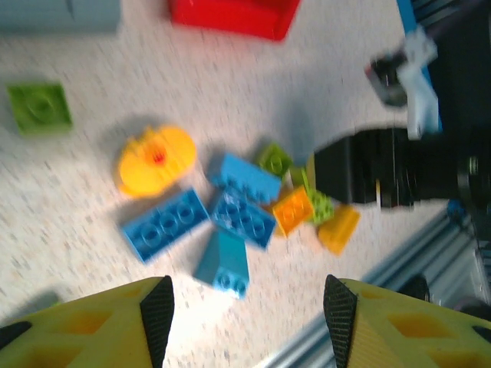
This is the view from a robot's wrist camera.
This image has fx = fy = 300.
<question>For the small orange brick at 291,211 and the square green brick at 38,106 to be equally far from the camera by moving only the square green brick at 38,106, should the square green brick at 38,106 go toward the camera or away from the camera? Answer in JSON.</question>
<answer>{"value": "away from the camera"}</answer>
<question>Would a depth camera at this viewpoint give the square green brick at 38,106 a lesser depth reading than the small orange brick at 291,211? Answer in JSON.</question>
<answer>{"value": "yes"}</answer>
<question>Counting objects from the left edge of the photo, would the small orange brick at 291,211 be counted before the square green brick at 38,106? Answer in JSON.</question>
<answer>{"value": "no"}</answer>
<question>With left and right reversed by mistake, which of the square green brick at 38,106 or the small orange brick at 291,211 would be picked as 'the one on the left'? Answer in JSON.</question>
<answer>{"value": "the small orange brick"}</answer>
